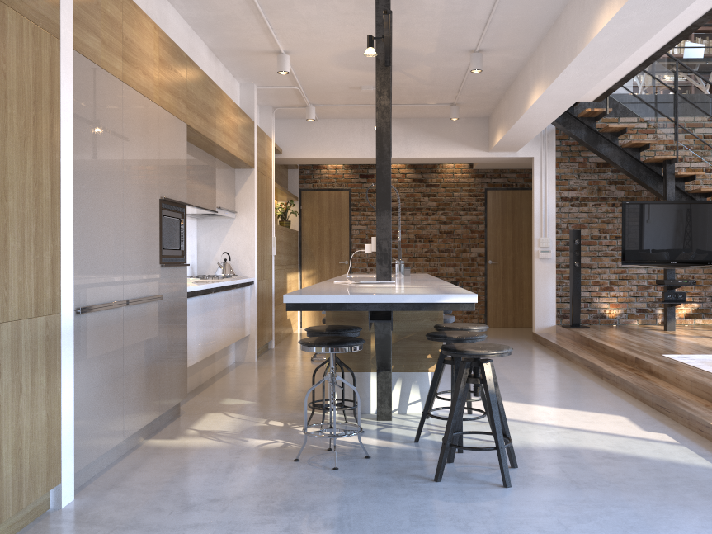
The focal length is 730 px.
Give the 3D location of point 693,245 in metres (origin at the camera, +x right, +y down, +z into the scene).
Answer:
(3.88, -0.25, 8.31)

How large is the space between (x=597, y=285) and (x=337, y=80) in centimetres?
435

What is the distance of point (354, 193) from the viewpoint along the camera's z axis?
1119 cm

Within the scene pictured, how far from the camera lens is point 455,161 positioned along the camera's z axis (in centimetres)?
975

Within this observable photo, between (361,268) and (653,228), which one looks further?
(361,268)

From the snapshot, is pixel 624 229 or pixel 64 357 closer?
pixel 64 357

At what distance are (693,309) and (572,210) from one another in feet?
6.55

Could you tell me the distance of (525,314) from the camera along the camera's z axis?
11080 mm

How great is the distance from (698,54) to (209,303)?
7222mm

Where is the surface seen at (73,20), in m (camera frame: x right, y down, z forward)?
(-1.25, -1.09, 3.26)

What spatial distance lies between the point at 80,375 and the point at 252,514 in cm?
102

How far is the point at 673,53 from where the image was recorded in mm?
9314

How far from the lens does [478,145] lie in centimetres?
935

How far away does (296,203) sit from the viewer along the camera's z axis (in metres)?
11.1

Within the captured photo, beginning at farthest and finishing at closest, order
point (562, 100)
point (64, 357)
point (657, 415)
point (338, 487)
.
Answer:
1. point (562, 100)
2. point (657, 415)
3. point (338, 487)
4. point (64, 357)

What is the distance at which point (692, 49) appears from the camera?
930cm

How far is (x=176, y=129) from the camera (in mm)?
4808

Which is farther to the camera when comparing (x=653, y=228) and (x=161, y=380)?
(x=653, y=228)

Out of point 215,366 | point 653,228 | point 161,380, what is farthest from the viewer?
point 653,228

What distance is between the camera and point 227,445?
420cm

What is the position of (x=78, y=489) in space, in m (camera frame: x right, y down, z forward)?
(-1.27, 1.02, 3.41)

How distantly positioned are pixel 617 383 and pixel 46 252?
456 centimetres

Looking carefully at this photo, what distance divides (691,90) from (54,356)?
7.66 metres
